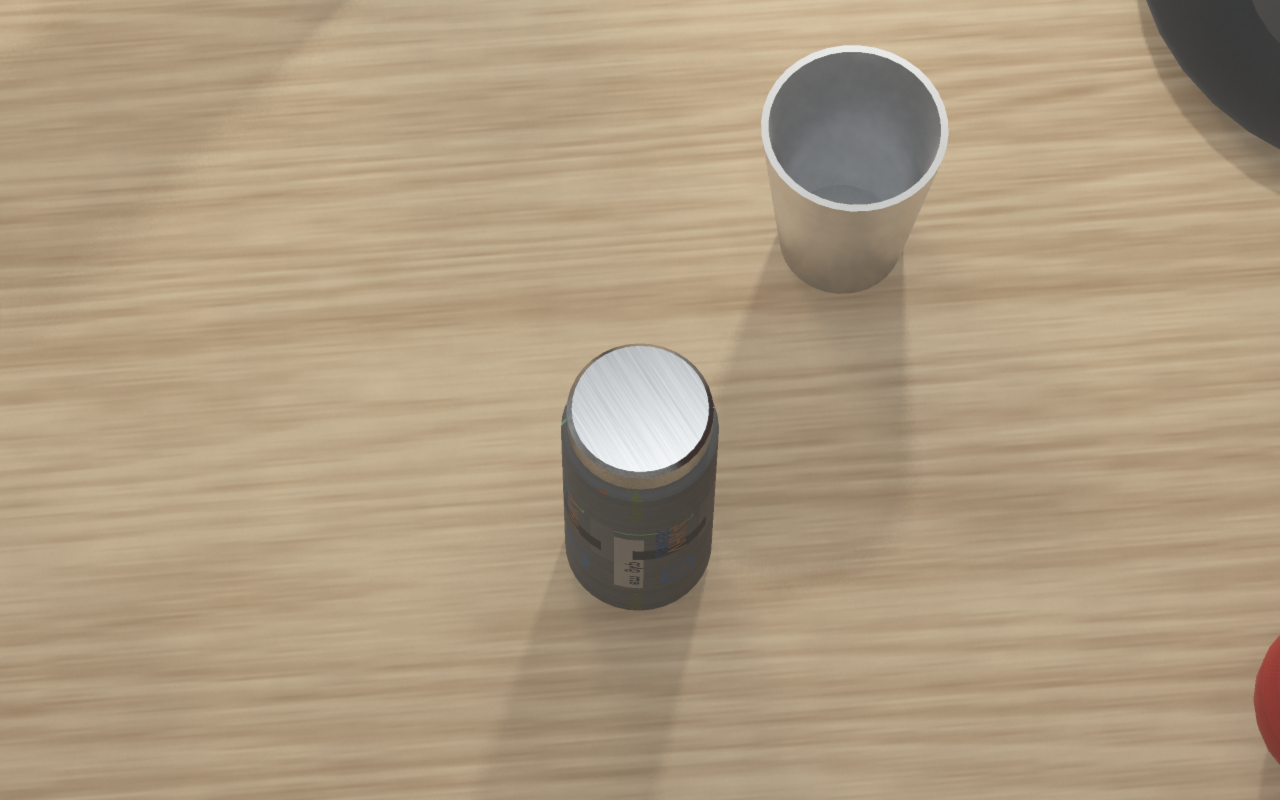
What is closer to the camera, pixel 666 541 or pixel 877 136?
pixel 666 541

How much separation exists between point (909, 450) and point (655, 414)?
18.9 cm

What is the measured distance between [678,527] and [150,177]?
319mm

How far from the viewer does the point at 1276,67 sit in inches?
63.73

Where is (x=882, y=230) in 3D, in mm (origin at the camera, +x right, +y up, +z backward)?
(101, 71, -1511)

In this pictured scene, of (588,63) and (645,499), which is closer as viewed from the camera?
(645,499)

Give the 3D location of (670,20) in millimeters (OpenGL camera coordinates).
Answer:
(14, 171, -1636)

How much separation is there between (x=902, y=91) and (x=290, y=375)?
28.9 centimetres

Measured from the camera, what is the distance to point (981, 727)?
4.931 feet

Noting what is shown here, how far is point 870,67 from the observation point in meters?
1.520

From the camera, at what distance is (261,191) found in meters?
1.600

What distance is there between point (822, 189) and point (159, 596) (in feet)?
1.115

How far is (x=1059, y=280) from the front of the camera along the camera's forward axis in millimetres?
1585

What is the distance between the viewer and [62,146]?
1.609 m

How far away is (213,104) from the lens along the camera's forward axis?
5.307 feet

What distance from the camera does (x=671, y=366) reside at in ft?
4.615
